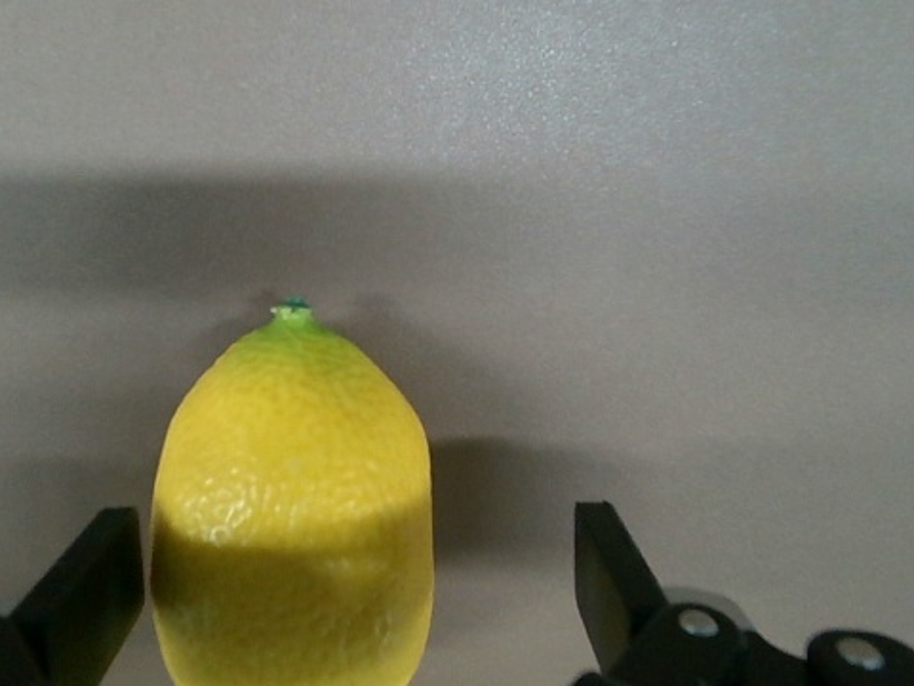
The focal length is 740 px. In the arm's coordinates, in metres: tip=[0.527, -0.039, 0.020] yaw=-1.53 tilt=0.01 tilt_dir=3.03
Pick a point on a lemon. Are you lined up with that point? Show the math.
Lemon: pixel (292, 521)
Where the gripper would land: (359, 515)
Gap right in the image ≈ -0.009 m
Gap up in the image ≈ 0.014 m
Image right, in the arm's axes = (cos(yaw), sin(yaw)) = (cos(-1.53), sin(-1.53)) = (0.041, -0.999)
Image up, in the arm's axes = (-sin(yaw), cos(yaw)) = (0.999, 0.041)
Move = gap right × image right + gap up × image up = -0.009 × (0.041, -0.999) + 0.014 × (0.999, 0.041) = (0.014, 0.010) m
New position = tip + move = (0.527, -0.039) + (0.014, 0.010) = (0.541, -0.029) m
Length of the move = √(0.014² + 0.010²) = 0.017 m
Lined up (within 0.02 m)? 0.017 < 0.02, so yes
